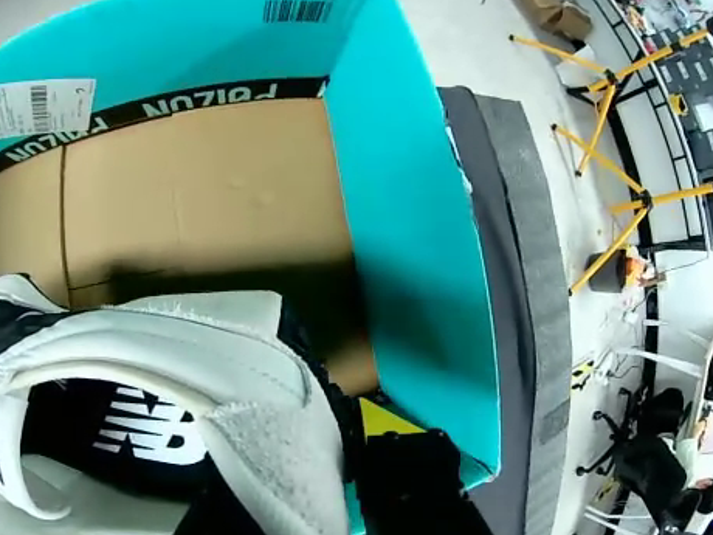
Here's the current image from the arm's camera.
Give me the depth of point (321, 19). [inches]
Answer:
6.5
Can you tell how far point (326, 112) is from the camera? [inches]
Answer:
10.7
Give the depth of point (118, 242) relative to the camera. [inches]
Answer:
8.4
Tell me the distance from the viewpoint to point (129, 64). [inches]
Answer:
5.7
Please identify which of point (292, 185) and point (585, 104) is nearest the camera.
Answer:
point (292, 185)
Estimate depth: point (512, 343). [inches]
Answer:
12.9
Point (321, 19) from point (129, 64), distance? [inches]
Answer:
5.2
